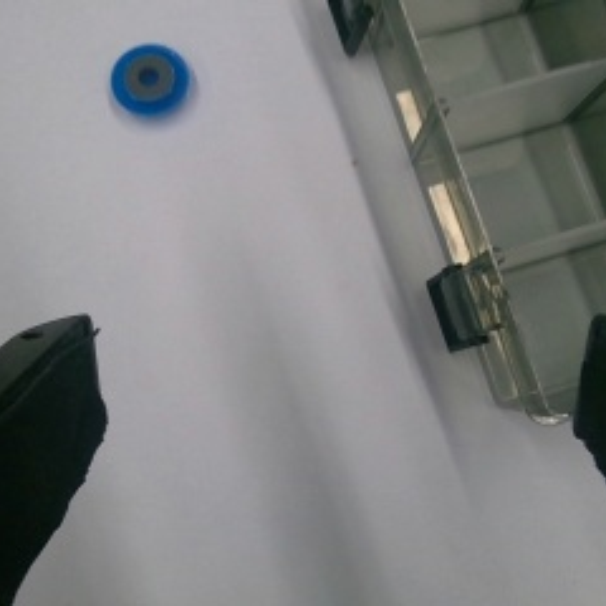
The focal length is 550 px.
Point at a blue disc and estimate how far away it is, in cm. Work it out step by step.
Position in the image: (152, 77)
Opposite edges: (112, 80), (188, 80)
Size in the image = 188 - 112 = 76 px
True size: about 2.8 cm
Distance from the camera = focal length * true size / size in the image = 550 * 2.8 / 76 = 20.3 cm
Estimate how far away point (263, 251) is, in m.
0.201
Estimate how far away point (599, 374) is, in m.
0.086
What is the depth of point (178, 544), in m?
0.185
